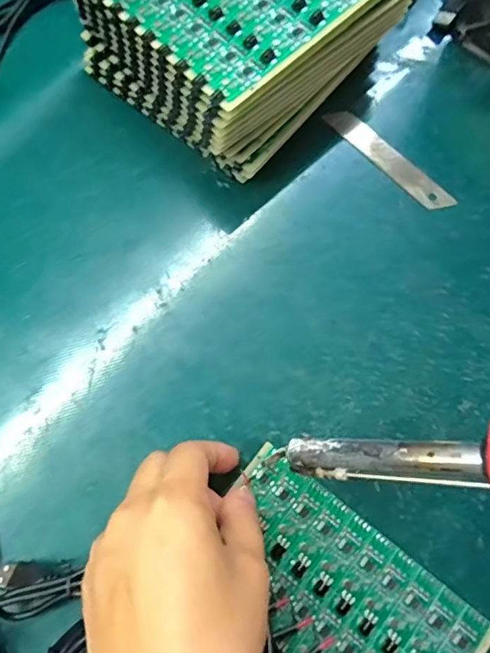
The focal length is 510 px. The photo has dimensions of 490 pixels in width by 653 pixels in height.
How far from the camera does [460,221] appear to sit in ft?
1.09

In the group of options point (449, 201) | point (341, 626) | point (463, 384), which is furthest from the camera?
point (449, 201)

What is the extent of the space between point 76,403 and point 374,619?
19.2cm

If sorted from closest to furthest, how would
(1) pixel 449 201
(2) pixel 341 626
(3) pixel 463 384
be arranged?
1. (2) pixel 341 626
2. (3) pixel 463 384
3. (1) pixel 449 201

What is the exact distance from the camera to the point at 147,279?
311 millimetres

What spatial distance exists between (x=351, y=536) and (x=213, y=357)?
0.12 meters

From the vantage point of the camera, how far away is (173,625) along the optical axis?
181mm

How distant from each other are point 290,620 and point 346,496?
67 millimetres

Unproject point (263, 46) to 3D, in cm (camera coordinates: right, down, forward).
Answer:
(1.0, -15.1, 27.7)

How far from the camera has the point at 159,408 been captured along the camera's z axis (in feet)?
0.95

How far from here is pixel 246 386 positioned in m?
0.29

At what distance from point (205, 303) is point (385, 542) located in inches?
6.38

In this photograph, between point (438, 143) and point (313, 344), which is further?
point (438, 143)

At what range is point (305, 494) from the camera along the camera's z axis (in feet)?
0.91

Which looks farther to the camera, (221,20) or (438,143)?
(438,143)

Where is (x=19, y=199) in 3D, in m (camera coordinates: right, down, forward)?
(-0.144, -0.081, 0.320)

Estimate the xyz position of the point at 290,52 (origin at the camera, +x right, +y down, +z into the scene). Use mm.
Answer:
(24, -147, 277)

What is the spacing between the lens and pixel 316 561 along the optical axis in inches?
10.54

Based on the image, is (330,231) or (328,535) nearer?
(328,535)

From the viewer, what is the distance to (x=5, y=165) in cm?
32.5

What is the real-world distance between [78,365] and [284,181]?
0.566ft

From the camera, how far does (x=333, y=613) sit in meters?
0.26

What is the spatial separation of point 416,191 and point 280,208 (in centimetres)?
8.9
